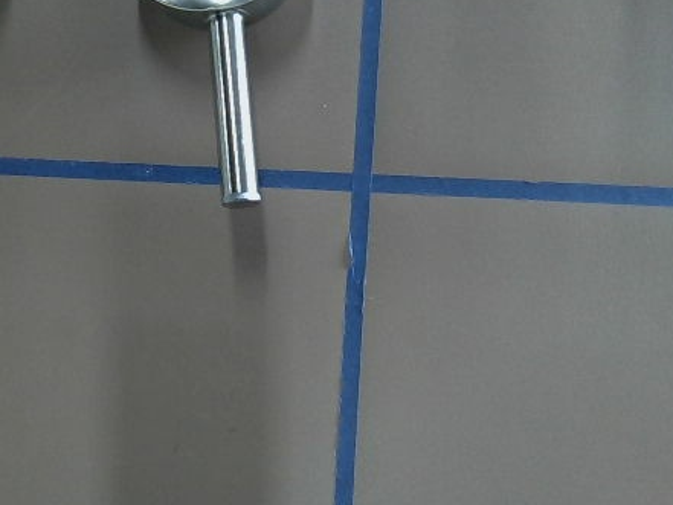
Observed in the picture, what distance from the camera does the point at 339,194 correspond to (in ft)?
1.260

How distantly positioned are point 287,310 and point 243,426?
68 millimetres

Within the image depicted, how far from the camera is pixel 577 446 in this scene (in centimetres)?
38.2

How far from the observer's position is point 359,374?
15.10 inches

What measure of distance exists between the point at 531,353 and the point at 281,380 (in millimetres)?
134

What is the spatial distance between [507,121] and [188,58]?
17.7 cm

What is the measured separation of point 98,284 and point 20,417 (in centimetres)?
8.6

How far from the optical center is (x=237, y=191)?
0.327 meters

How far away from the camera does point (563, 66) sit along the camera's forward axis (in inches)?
15.08

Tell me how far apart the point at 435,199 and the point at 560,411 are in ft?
0.423

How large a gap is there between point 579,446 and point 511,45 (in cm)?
21.5

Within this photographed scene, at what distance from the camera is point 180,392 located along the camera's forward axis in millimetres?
384

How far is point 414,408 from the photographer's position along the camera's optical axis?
383mm

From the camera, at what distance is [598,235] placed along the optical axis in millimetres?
383

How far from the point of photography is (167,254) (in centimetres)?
38.5

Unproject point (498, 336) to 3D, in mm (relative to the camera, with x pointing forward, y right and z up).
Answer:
(383, 85, -44)

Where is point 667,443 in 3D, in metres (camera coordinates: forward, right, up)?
(0.382, 0.171, -0.099)

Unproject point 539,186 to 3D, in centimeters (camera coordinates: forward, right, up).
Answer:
(38.3, 10.7, 3.5)
